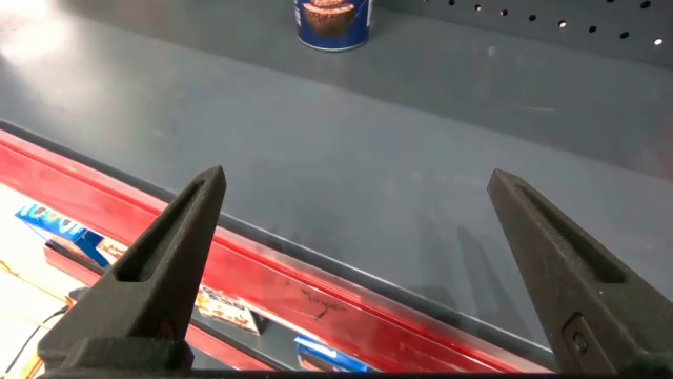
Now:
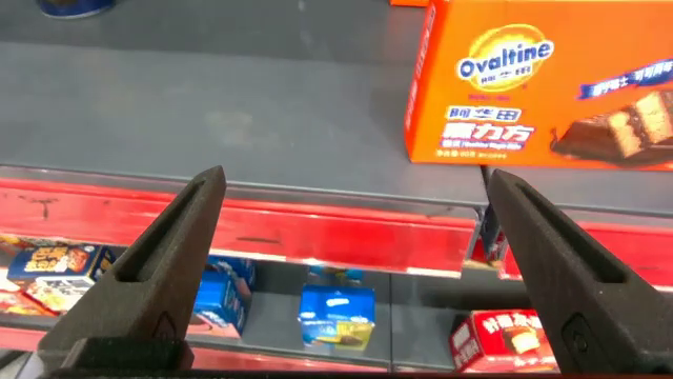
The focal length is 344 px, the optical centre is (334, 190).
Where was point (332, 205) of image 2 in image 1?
out of view
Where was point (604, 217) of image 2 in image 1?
out of view
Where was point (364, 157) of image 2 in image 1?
out of view
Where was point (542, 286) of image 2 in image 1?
on the gripper
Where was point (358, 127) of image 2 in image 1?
out of view
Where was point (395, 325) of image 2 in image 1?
out of view
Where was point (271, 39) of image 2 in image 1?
[620, 132]
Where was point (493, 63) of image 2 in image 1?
out of view
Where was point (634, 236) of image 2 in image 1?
out of view
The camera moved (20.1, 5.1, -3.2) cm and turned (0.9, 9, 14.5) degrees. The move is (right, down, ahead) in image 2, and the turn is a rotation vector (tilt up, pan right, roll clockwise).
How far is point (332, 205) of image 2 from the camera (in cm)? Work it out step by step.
Match in image 1: out of view, so can't triangulate
Depth by eye: about 20.0 cm
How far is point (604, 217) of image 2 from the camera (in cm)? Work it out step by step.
Match in image 1: out of view, so can't triangulate
Depth by eye: about 18.9 cm
